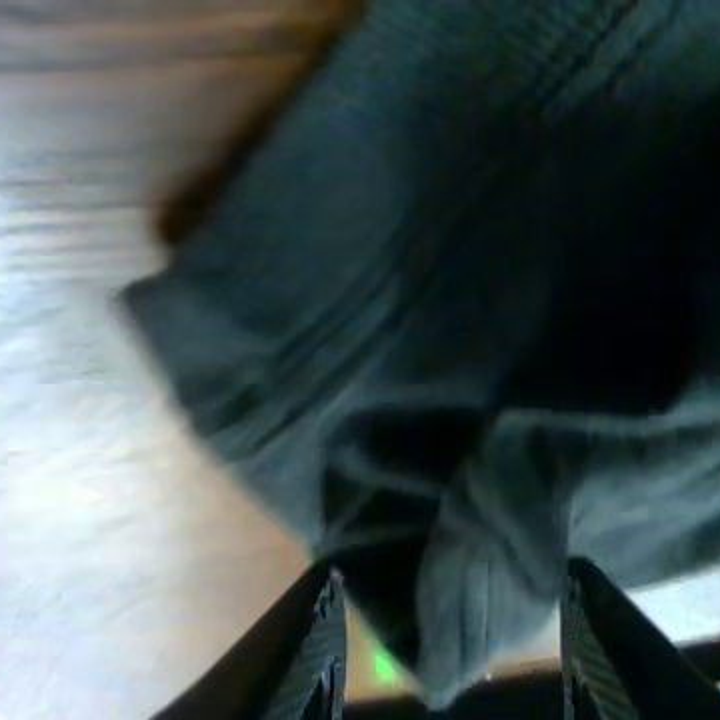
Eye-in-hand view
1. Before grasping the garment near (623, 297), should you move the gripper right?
Yep
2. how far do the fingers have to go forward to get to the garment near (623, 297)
~23 millimetres
